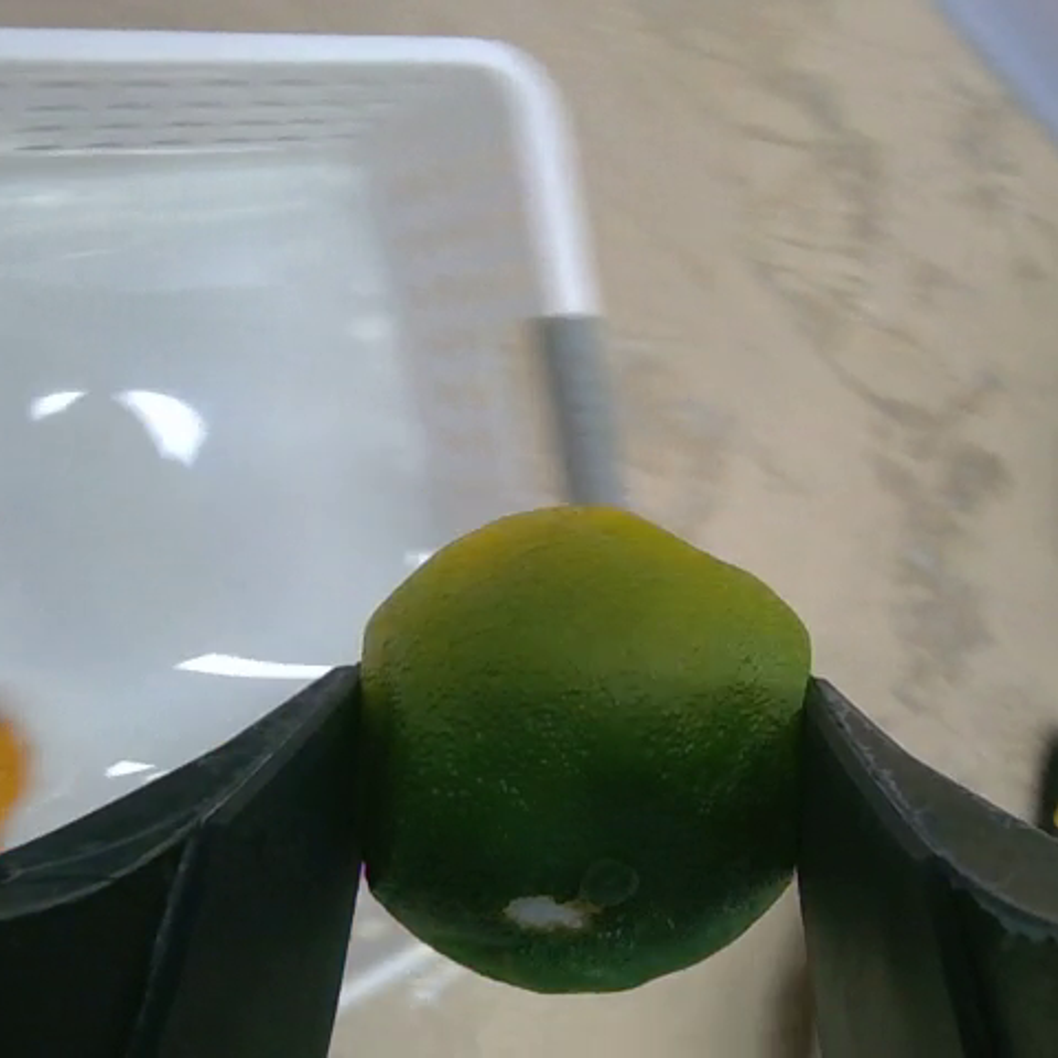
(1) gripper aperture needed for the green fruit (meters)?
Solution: Around 0.057m
